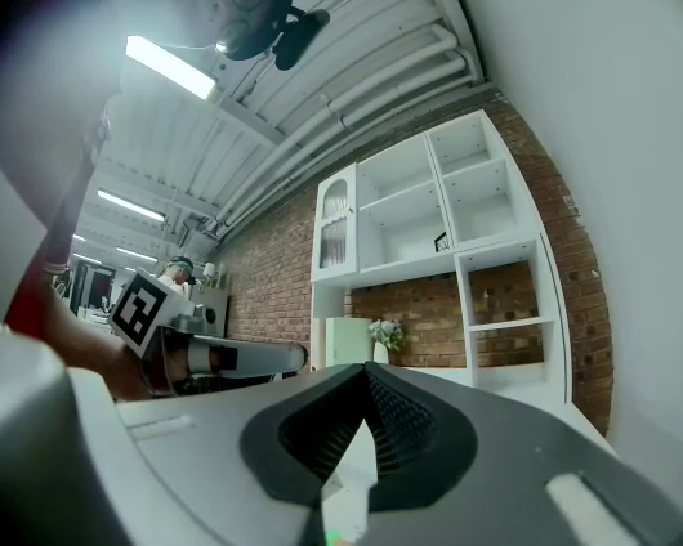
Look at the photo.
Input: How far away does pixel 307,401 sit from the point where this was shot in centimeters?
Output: 7.1cm
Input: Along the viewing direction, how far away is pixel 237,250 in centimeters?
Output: 288.4cm
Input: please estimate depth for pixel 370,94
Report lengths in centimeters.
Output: 113.3cm
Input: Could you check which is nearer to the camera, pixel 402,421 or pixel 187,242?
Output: Pixel 402,421
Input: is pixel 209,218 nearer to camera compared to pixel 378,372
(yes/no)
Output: No
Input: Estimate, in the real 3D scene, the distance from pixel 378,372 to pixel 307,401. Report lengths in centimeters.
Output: 4.0cm
